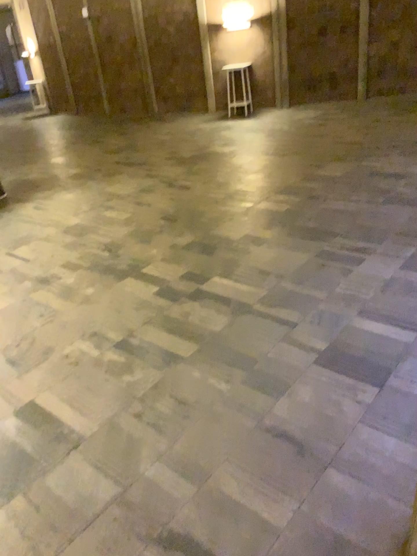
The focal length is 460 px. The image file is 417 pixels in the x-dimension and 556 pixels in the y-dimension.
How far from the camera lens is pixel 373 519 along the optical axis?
2043mm

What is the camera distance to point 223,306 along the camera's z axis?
3.83 metres

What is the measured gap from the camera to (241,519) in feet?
6.98

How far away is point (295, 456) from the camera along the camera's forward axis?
2.41 m

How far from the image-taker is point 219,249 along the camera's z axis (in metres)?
4.82

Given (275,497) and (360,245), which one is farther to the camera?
(360,245)

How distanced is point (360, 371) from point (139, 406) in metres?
1.41

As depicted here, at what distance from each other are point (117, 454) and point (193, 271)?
2.18 m

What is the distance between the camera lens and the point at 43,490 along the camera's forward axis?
2.39 metres

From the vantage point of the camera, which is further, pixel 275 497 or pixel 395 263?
pixel 395 263

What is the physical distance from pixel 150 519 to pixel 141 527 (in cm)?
6

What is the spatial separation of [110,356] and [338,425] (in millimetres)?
1672

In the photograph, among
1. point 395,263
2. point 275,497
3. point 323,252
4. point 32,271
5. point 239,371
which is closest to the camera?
point 275,497

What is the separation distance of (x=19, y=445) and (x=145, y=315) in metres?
1.45

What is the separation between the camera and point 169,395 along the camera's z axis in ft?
9.63

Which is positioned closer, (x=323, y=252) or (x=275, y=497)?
(x=275, y=497)

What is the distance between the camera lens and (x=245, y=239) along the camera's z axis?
4996 millimetres

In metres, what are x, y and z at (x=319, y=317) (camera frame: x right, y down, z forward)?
(0.85, 0.34, 3.51)

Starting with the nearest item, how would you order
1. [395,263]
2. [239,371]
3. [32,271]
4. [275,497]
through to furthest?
1. [275,497]
2. [239,371]
3. [395,263]
4. [32,271]

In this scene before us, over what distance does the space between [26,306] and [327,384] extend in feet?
9.17

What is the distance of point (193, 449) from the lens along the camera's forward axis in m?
2.53

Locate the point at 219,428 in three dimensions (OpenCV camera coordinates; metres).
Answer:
(0.07, 0.89, 2.65)

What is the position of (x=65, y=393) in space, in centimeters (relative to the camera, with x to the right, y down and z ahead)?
(-94, 80, 306)
